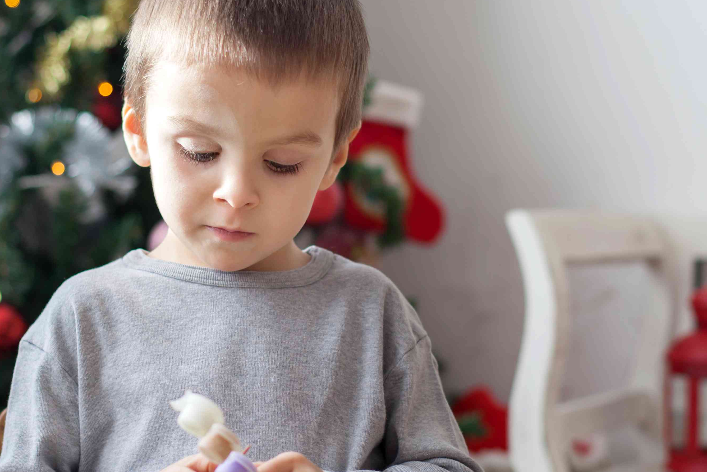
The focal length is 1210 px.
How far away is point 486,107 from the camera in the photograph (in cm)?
240

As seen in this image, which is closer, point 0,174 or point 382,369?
point 382,369

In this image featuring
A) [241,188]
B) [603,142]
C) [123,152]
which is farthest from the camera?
[603,142]

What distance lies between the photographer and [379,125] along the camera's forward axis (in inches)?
85.9

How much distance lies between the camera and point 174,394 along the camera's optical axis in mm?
928

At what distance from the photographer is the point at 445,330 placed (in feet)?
7.97

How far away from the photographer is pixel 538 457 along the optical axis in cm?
180

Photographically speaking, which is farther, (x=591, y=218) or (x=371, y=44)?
(x=371, y=44)

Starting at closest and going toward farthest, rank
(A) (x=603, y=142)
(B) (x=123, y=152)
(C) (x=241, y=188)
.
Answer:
(C) (x=241, y=188) → (B) (x=123, y=152) → (A) (x=603, y=142)

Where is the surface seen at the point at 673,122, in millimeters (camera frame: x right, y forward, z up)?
(596, 2282, 210)

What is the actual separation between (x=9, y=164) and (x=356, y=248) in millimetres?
578

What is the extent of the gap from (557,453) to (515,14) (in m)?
0.94

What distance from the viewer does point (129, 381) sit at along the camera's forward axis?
3.06 ft

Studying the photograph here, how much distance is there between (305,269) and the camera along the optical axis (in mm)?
1008

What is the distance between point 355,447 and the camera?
0.94m

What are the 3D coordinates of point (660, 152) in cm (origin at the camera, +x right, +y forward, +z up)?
(57, 229, 15)

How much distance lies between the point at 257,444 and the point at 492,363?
1.52 m

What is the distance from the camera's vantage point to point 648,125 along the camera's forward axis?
230 centimetres

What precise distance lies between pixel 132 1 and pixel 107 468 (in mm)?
1043

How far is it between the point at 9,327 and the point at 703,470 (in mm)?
1087

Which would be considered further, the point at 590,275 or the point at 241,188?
the point at 590,275

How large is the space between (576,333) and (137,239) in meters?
0.93

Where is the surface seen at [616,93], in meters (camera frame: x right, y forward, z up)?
(0.50, 2.32, 0.27)
